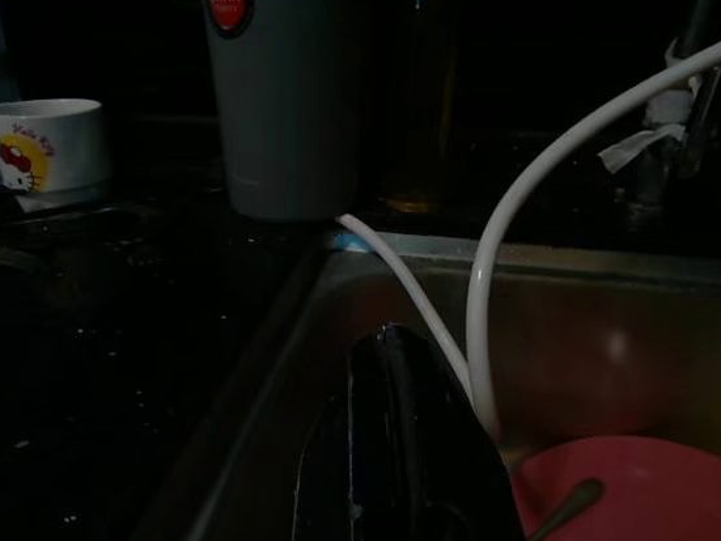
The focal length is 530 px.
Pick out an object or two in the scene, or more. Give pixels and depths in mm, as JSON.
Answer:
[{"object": "pink plate", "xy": [658, 525], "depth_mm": 396}]

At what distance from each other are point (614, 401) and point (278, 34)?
399 millimetres

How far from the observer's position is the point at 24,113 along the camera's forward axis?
1.431 ft

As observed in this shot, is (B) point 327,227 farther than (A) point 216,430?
Yes

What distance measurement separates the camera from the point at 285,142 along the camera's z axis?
1.297ft

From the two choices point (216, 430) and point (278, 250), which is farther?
point (278, 250)

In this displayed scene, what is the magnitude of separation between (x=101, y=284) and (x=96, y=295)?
1.3cm

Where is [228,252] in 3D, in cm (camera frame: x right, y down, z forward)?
(-9.5, -1.3, 37.7)

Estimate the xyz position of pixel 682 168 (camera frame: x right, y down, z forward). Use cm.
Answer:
(23.1, -7.3, 38.5)

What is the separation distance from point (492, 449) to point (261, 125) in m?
0.357

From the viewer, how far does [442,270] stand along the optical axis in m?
0.435

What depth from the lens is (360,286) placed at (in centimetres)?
41.9

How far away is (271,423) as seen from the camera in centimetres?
29.2

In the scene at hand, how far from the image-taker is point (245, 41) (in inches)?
14.34

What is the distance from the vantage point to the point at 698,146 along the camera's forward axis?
375 mm

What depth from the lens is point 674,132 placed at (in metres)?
0.391

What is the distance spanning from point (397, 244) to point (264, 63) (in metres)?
0.175

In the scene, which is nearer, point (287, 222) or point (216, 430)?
point (216, 430)
